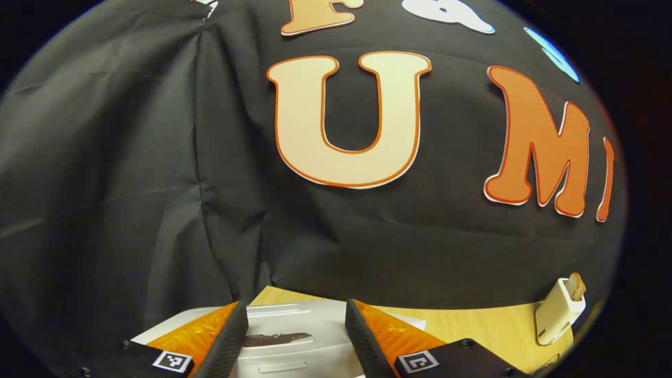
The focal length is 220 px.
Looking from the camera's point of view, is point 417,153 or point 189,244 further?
point 189,244

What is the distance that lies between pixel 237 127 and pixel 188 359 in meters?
0.397

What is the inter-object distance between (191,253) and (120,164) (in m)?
0.253

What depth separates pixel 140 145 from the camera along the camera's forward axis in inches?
10.91

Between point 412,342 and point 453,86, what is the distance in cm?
28.3

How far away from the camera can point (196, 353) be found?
0.184ft

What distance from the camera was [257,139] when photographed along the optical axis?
0.350m

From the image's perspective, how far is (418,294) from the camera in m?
0.282

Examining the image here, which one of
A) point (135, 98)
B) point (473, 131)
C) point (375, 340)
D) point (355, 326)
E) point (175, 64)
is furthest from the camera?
point (175, 64)

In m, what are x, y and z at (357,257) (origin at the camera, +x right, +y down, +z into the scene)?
(0.034, 0.114, 0.308)

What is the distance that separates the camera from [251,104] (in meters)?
0.341

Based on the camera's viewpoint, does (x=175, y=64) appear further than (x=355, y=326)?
Yes

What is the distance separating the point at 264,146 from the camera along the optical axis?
13.53 inches

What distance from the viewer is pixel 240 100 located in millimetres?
348

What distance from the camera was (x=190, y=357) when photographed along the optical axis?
49mm

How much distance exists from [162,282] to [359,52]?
581 millimetres

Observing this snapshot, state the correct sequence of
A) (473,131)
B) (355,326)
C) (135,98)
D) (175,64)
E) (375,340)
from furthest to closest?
(175,64) > (135,98) > (473,131) > (355,326) > (375,340)

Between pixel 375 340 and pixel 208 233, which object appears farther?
pixel 208 233

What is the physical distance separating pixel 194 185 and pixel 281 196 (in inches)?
7.54

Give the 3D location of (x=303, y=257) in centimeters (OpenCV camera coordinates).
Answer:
(-5.2, 13.1, 35.2)

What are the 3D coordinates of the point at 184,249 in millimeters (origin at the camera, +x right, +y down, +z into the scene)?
(-303, 136, 349)

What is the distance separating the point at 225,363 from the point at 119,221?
0.392 meters

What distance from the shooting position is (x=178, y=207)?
1.132 ft
